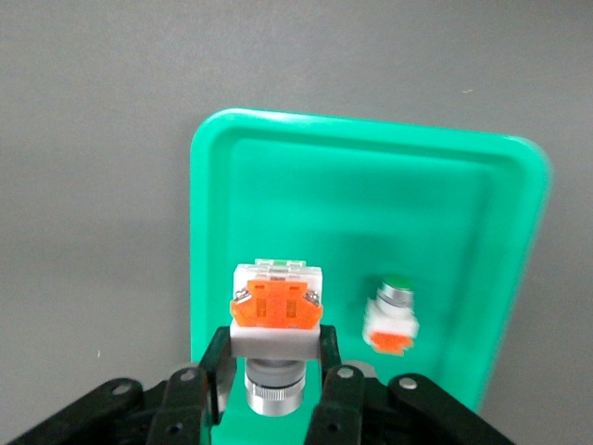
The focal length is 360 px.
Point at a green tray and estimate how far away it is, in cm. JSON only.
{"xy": [365, 199], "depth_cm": 29.6}
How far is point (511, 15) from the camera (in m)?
0.250
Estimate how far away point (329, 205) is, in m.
0.299
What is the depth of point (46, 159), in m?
0.301
